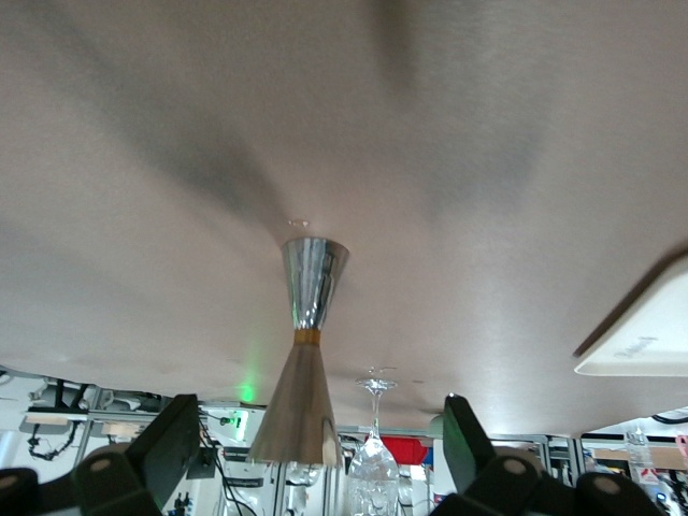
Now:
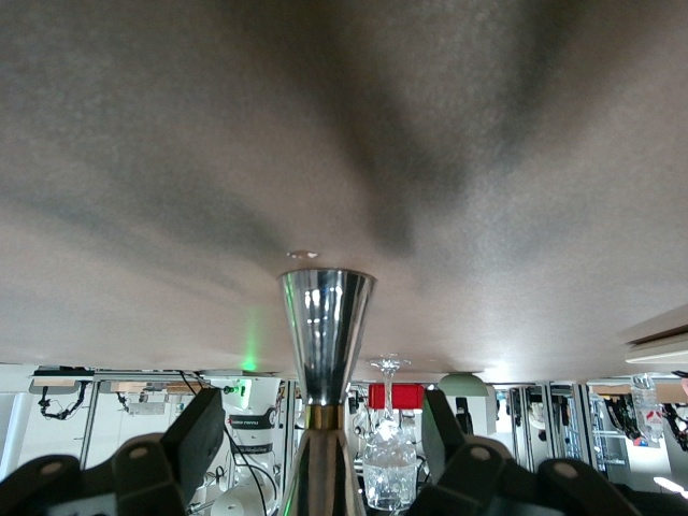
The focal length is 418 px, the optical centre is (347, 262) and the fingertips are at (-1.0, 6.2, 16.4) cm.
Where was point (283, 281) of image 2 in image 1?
[284, 250]
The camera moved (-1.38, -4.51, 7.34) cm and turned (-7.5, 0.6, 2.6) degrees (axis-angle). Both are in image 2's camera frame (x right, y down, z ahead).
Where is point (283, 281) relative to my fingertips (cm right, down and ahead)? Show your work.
Same point in image 1: (284, 250)
Lens distortion: small
Corrected for the turn = (284, 250) rotated by (7.5, -0.6, -2.6) degrees = (277, 198)
Disparity in y = 198 - 281 = -83 px
Pixels from centre = 198 - 262 = -64 px
Depth = (focal length * move down - pixels from centre * move ahead) / disparity = (418 * (-4.51) - (-64) * 7.34) / (-83) = (-1885.18 - (-469.76)) / (-83) = -1415.42 / (-83) = 17.1 cm
Right of the camera = (x - centre x) * depth / focal length = (283 - 347) * 17.1 / 418 = -2.6 cm
Down from the camera = (y - centre y) * depth / focal length = (281 - 262) * 17.1 / 418 = 0.8 cm
Offset = (right, down, depth) - fingertips = (-2.6, 0.8, 17.1) - (-1.0, 6.2, 16.4) = (-1.6, -5.4, 0.7) cm
Between the fingers? no
